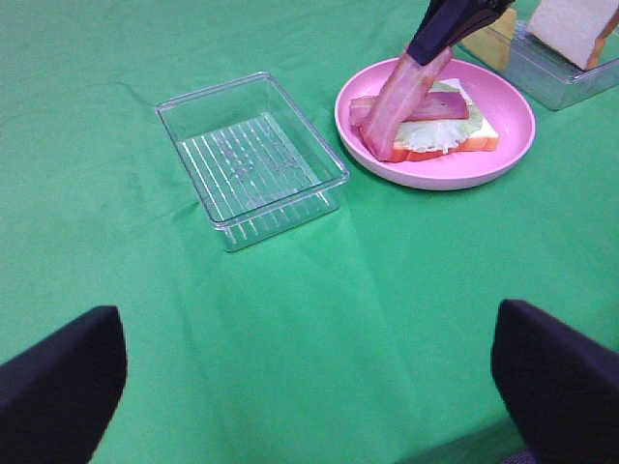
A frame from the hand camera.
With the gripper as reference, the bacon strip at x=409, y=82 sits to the right.
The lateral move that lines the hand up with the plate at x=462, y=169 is 165 millimetres right.
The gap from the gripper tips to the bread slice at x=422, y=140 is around 407 millimetres.
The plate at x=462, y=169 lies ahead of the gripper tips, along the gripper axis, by 374 millimetres.
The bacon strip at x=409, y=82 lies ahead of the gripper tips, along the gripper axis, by 365 millimetres.
